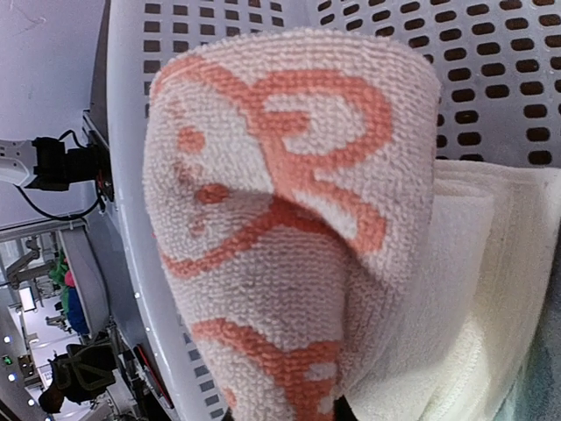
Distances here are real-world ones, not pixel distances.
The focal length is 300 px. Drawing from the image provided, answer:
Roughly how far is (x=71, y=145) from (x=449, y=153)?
2.580 ft

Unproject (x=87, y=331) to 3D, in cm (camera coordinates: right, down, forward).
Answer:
(-53.4, 33.0, 63.4)

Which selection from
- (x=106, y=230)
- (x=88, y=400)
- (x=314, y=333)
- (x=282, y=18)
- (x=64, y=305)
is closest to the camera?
(x=314, y=333)

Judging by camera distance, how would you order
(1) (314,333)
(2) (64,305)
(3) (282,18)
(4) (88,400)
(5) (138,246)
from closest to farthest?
(1) (314,333) → (5) (138,246) → (3) (282,18) → (2) (64,305) → (4) (88,400)

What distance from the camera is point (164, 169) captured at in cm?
6.2

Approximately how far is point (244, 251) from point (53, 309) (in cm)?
415.5

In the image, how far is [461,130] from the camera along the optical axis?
11.4 cm

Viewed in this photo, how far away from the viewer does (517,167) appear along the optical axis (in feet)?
0.326

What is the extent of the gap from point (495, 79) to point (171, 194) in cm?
13.3

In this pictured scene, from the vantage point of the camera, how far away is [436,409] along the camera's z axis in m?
0.118

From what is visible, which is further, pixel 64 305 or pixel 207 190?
pixel 64 305

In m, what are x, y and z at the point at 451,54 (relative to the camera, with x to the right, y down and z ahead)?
(0.076, -0.070, 0.109)

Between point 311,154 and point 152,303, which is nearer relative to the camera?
point 311,154

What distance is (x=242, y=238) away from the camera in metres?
0.056

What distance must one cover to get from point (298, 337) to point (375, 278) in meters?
0.020

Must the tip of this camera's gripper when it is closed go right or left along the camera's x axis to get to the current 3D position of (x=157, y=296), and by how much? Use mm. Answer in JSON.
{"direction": "left", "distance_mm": 58}

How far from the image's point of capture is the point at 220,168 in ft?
0.198

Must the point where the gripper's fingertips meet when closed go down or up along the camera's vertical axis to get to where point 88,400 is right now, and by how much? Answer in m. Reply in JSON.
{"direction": "down", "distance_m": 1.501}

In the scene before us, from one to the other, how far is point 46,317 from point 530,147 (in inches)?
162.89

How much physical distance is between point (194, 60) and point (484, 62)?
12.0cm

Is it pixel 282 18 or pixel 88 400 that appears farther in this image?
pixel 88 400

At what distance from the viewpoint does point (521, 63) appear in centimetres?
8.8

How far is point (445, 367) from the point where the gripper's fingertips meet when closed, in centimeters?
7.9

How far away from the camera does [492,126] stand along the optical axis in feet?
0.342

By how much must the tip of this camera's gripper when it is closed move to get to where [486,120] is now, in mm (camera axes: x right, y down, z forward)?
(86, -93, 14)

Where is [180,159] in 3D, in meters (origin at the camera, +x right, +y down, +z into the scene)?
(-0.023, -0.011, 0.061)

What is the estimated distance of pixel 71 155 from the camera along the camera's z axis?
1.395ft
